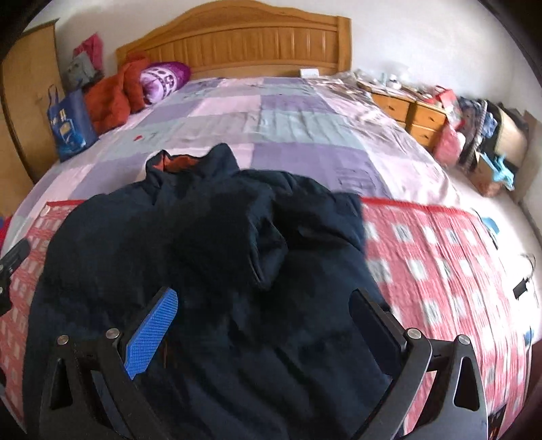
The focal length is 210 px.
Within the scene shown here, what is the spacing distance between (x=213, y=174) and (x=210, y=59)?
59.66 inches

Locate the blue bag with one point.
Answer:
[69,127]

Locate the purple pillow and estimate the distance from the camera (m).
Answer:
(163, 80), 0.982 m

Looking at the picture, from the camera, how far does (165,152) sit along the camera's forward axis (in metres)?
0.438

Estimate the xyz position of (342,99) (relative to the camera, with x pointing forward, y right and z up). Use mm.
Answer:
(907, 407, 682)

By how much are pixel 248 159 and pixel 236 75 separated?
52.53 inches

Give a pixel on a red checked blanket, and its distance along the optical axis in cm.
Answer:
[440, 264], 27.6 cm

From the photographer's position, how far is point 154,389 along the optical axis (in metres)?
0.152

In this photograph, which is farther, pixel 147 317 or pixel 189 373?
pixel 189 373

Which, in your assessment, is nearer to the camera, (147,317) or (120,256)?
(147,317)

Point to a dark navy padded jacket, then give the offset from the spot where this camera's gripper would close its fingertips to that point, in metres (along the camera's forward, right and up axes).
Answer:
(210, 257), offset (0.076, -0.058, 0.005)

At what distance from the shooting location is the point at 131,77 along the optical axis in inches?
32.09

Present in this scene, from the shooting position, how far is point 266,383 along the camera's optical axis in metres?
0.161

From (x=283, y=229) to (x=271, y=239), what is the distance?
0.029 meters

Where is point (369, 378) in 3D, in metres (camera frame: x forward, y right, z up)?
(0.149, 0.105, -0.153)

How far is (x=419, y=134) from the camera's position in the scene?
4.323 ft

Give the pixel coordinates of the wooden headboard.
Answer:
(251, 41)

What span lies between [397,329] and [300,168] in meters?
0.429

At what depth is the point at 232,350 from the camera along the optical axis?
0.182 metres

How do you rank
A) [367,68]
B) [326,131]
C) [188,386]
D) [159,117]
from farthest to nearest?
[367,68] → [159,117] → [326,131] → [188,386]

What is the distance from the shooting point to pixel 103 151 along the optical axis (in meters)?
0.645

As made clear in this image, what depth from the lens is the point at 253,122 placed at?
0.652 metres
